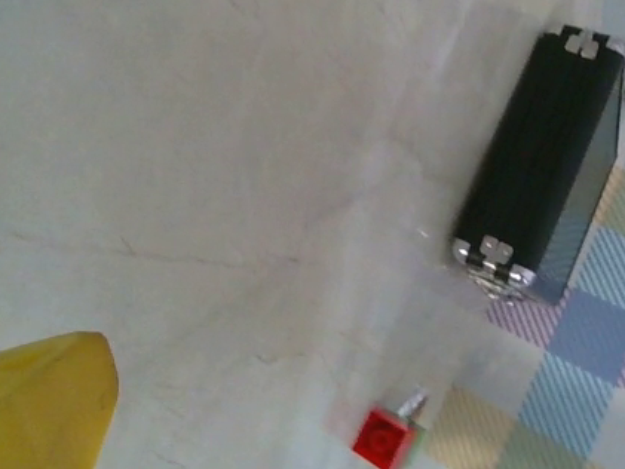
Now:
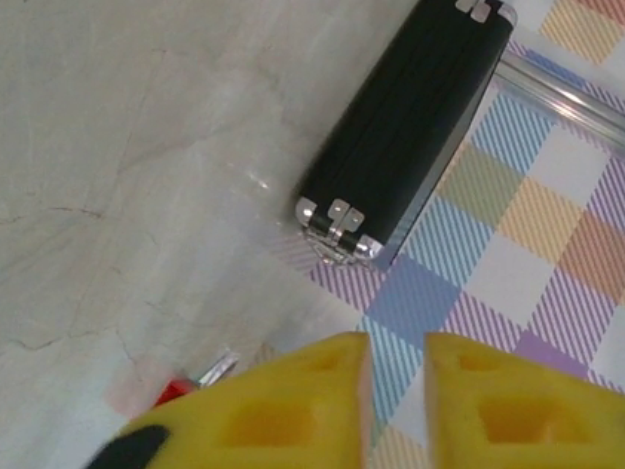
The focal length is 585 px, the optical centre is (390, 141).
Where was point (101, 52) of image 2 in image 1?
[284, 148]
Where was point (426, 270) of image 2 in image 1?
[601, 302]
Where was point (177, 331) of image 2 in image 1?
[369, 361]
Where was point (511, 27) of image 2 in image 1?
[622, 57]
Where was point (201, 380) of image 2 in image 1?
[398, 412]
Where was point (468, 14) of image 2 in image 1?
[578, 53]
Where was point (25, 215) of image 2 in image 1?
[252, 262]
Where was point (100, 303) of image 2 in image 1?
[306, 330]
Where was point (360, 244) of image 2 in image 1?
[512, 273]
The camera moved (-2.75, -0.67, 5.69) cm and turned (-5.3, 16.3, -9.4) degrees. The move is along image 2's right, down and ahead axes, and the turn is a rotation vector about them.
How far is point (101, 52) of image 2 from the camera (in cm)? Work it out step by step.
Same point in image 1: (284, 148)
Lens distortion: small
With the camera's turn undone = (284, 148) rotated by (5.3, -16.3, 9.4) degrees = (102, 58)
Parallax in y = 58 - 52 = 6 px, too small to triangulate
Depth by eye: about 14.2 cm
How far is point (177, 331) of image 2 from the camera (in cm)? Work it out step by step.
Same point in image 1: (369, 361)
Lens distortion: small
With the camera's turn undone = (369, 361) rotated by (5.3, -16.3, 9.4) degrees = (167, 292)
Parallax in y = 292 - 331 = -39 px
Pixels from centre = 292 - 141 = 151 px
Depth = (focal length * move down - pixels from centre * move ahead) / parallax = (585 * (-0.67) - 151 * 5.69) / (-39) = (-391.95 - 859.19) / (-39) = -1251.14 / (-39) = 32.1 cm
